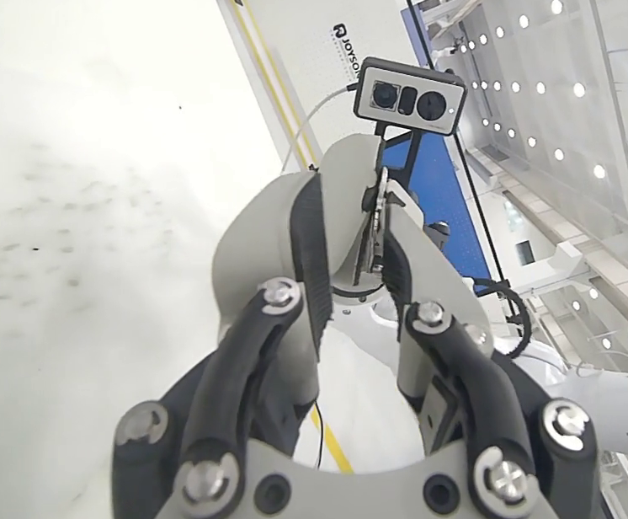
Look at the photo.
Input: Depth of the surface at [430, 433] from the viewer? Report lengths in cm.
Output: Approximately 8.9 cm
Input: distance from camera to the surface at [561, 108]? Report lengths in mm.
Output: Approximately 5143 mm
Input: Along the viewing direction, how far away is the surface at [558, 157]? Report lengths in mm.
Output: Approximately 5666 mm
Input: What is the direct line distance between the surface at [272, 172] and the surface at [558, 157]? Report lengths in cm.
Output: Approximately 654.9 cm
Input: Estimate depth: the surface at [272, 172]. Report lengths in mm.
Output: Approximately 545 mm
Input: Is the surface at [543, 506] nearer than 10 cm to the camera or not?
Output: Yes
